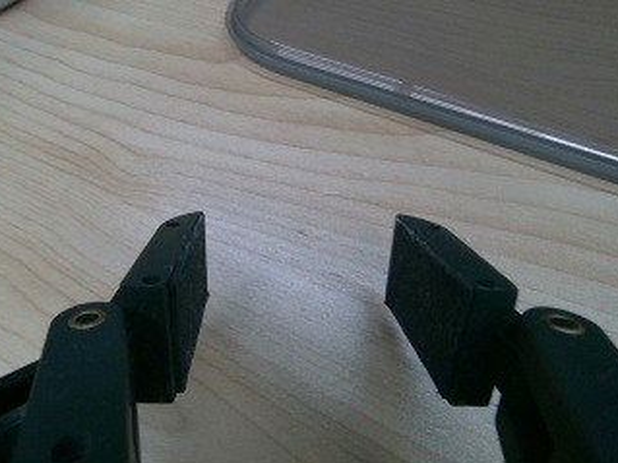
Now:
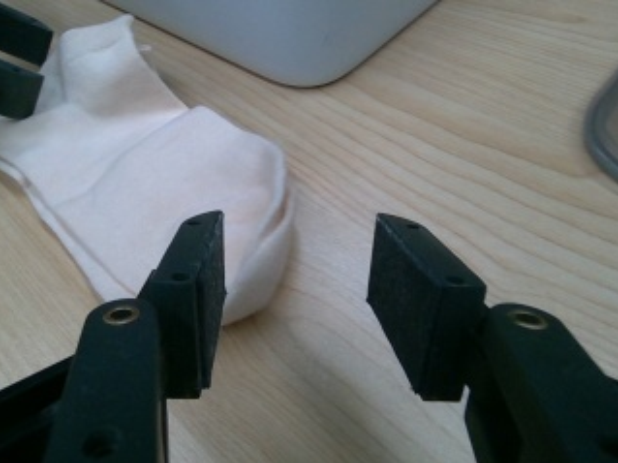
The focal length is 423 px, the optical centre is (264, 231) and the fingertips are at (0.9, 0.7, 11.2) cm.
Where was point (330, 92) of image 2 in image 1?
out of view
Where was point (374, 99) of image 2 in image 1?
[44, 22]
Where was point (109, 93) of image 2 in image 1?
out of view
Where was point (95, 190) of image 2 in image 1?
out of view
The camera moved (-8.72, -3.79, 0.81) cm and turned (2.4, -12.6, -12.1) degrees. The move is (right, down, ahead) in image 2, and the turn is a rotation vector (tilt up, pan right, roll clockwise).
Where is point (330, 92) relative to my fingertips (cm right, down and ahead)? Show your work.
Same point in image 1: out of view, so can't triangulate
Depth ≈ 20.7 cm
Right of the camera = (x − centre x) × depth / focal length = (330 − 264) × 20.7 / 423 = 3.2 cm
Down from the camera = (y − centre y) × depth / focal length = (92 − 231) × 20.7 / 423 = -6.8 cm
Offset = (right, down, depth) − fingertips = (3.2, -6.8, 20.7) − (0.9, 0.7, 11.2) = (2.3, -7.5, 9.5) cm
Is that point where the fingertips would close? no
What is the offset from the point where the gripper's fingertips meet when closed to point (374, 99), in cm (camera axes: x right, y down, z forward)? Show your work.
Same point in image 1: (44, 22)
Lens distortion: small
Without the rotation = (44, 22) rotated by (-2.4, 12.6, 12.1) degrees = (195, 29)
Parallax in x = 195 − 374 = -179 px
Pixels from centre = 195 − 264 = -69 px
Depth = (focal length × move right − pixels from centre × move ahead) / parallax = (423 × (-8.72) − (-69) × 0.81) / (-179) = (-3688.56 − (-55.89)) / (-179) = -3632.67 / (-179) = 20.3 cm
Right of the camera = (x − centre x) × depth / focal length = (374 − 264) × 20.3 / 423 = 5.3 cm
Down from the camera = (y − centre y) × depth / focal length = (99 − 231) × 20.3 / 423 = -6.3 cm
Offset = (right, down, depth) − fingertips = (5.3, -6.3, 20.3) − (0.9, 0.7, 11.2) = (4.4, -7.0, 9.1) cm
Is that point where the fingertips would close? no
